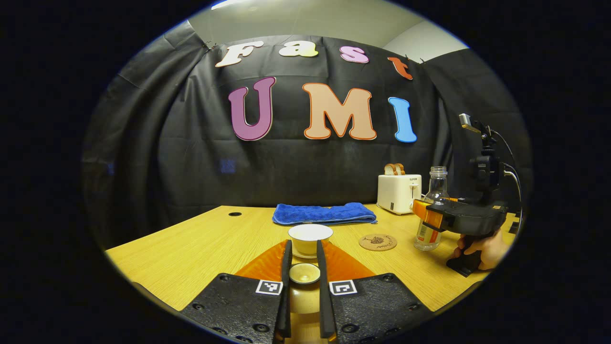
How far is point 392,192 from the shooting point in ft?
1.619

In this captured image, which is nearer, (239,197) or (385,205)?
(385,205)

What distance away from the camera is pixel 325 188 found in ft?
2.148

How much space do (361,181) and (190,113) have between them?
0.918 m

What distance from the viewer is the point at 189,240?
10.10 inches

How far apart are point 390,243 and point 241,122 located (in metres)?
0.728

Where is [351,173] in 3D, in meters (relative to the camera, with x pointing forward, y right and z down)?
(0.645, 0.203, -0.008)

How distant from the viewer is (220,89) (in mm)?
593

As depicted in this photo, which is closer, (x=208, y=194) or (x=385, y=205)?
(x=385, y=205)

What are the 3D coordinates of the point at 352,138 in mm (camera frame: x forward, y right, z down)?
(627, 205, -181)

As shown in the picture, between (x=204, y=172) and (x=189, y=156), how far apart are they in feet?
0.389

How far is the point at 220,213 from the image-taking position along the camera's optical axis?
0.540 metres

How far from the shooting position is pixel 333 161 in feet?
2.089

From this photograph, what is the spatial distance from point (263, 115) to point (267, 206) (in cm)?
44.1

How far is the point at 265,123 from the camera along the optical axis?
0.550m

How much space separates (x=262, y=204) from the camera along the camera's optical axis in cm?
66.0

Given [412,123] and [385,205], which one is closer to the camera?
[385,205]

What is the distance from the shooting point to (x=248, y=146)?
628 mm

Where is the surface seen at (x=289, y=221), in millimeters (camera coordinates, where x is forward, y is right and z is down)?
(436, -47, 157)

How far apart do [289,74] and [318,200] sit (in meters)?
0.704

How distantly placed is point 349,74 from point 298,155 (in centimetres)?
55.8
